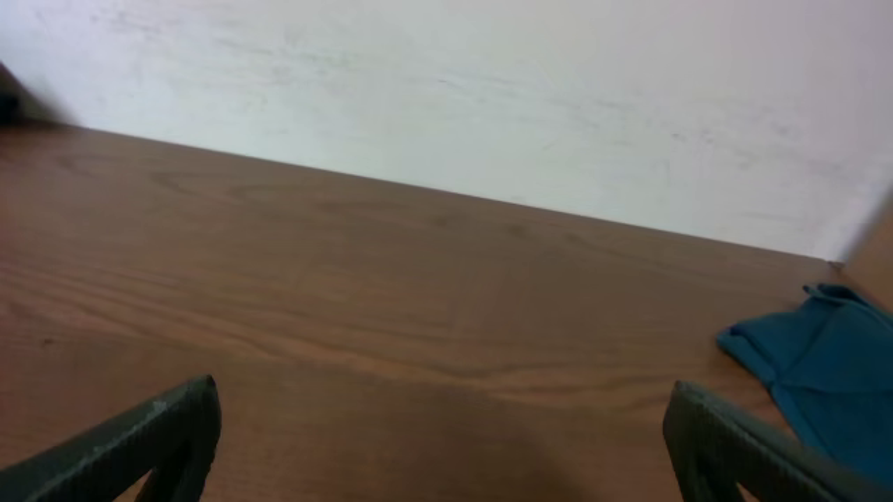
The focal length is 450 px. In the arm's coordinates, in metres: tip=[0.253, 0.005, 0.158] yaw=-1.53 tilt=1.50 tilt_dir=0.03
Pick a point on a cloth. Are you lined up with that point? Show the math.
Cloth: at (814, 349)
Going straight down, the gripper lands: below the picture
Offset right in the picture ≈ 0.337 m
Offset up in the picture ≈ 0.231 m
Picture right, in the arm's axes = (cos(yaw), sin(yaw)) = (cos(-1.53), sin(-1.53)) = (0.041, -0.999)
Picture up, in the arm's axes = (-sin(yaw), cos(yaw)) = (0.999, 0.041)
Move = offset right · picture right + offset up · picture up = 0.337 · (0.041, -0.999) + 0.231 · (0.999, 0.041) = (0.245, -0.327) m
Target = tip + move = (0.253, 0.005) + (0.245, -0.327) = (0.498, -0.322) m
Length of the move = √(0.245² + (-0.327)²) = 0.409 m
Lined up (within 0.02 m)? 0.409 ≥ 0.02, so no
